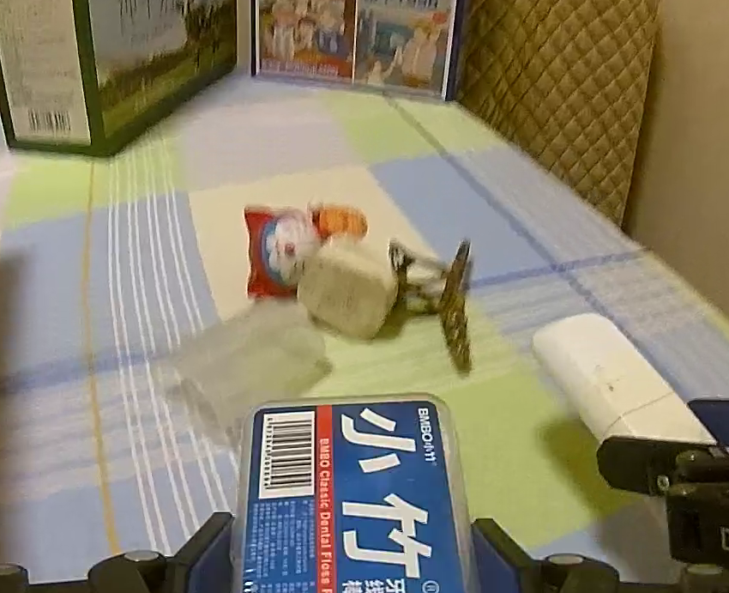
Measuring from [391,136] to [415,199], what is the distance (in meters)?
0.12

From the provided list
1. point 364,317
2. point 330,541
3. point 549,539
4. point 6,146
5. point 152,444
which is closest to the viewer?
point 330,541

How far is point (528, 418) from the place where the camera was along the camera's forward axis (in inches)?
12.14

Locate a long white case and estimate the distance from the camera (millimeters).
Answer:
(605, 372), 230 millimeters

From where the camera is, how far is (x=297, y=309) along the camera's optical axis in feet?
1.20

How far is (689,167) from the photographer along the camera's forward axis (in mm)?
902

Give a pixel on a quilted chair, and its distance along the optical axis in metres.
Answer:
(561, 51), 0.787 metres

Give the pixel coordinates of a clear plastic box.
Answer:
(256, 363)

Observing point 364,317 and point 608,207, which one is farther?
point 608,207

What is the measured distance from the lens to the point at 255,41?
0.66 m

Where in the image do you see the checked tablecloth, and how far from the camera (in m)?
(134, 428), 0.289 m

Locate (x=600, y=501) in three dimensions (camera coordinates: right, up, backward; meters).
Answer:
(0.109, -0.091, -0.268)

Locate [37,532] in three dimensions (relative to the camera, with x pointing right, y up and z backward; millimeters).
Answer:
(-142, -98, -236)

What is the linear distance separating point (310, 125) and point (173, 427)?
369mm

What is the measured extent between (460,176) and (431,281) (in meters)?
0.17

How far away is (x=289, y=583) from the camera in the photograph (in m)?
0.12

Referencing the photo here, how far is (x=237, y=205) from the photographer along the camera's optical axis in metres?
0.46

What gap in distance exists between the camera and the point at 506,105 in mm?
796

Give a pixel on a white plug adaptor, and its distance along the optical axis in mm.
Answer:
[347, 291], 337 mm

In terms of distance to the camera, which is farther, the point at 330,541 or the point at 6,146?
the point at 6,146

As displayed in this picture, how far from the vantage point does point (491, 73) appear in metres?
0.76

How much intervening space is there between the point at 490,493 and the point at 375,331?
110 millimetres
